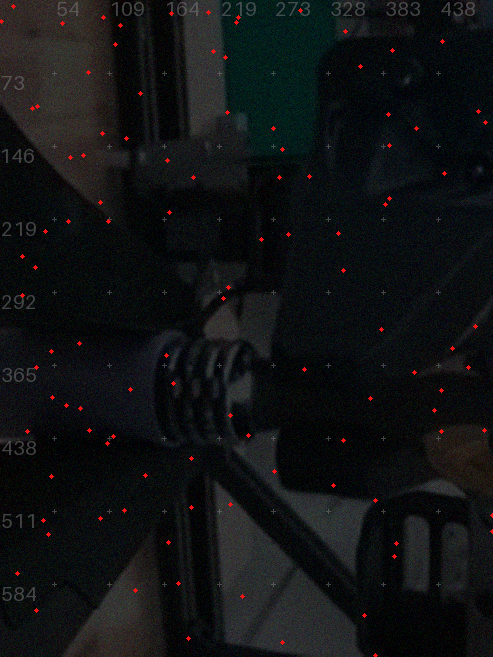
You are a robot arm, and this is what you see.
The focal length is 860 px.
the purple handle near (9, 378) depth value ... 10 cm.
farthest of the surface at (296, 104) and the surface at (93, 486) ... The surface at (296, 104).
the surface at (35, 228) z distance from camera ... 7 cm.
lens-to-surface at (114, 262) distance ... 8 cm.
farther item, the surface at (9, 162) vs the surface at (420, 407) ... The surface at (420, 407).
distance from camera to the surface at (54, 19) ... 53 cm.
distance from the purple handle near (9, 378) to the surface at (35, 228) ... 4 cm.
